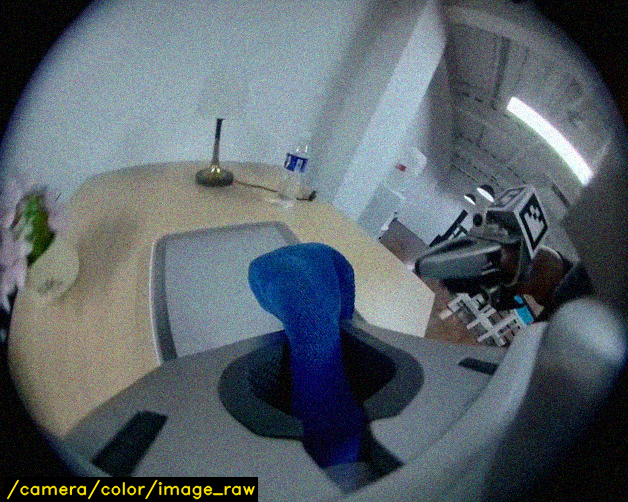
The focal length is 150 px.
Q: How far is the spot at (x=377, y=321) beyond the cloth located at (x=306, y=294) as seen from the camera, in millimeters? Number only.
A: 166
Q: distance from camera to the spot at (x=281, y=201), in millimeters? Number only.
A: 447
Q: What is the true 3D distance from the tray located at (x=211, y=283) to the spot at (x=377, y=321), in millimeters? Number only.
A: 294
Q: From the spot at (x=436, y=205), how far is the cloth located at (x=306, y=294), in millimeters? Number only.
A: 4630
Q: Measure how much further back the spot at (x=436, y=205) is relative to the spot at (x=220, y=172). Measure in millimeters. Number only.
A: 2752
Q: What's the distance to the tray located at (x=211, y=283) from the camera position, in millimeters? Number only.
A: 187
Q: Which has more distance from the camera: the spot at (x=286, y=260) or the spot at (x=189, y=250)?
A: spot at (x=189, y=250)
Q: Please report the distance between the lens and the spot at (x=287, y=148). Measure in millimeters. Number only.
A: 782
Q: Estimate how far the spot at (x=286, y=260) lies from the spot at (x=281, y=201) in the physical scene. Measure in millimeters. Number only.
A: 388
